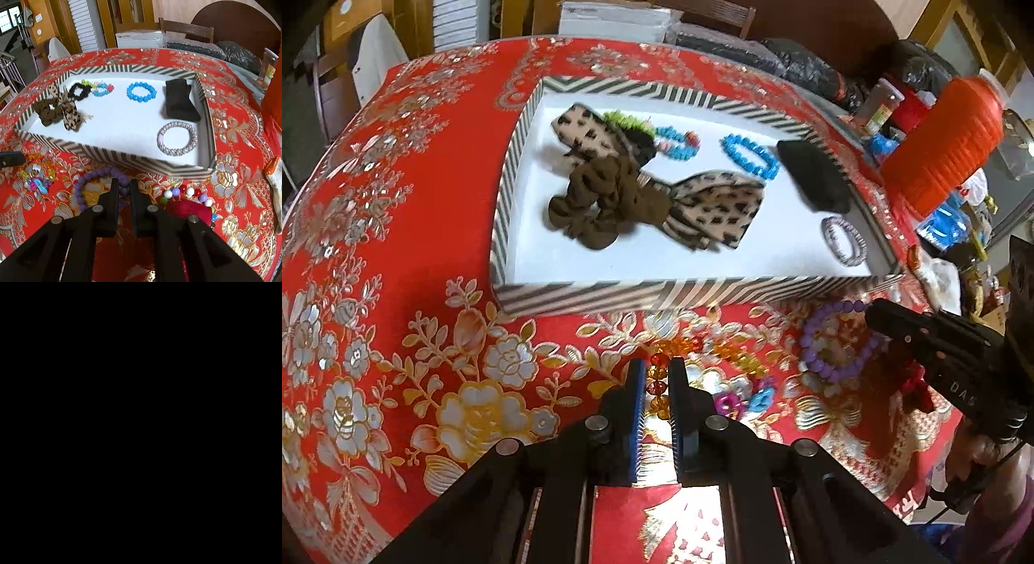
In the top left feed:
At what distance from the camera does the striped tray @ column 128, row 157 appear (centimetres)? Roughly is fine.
13
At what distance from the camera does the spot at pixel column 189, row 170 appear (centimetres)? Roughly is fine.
12
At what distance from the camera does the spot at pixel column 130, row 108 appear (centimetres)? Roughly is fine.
22
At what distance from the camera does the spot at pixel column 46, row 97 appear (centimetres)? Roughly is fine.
24
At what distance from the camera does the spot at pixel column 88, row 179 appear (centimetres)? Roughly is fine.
15
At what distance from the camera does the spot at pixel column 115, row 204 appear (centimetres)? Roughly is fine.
8
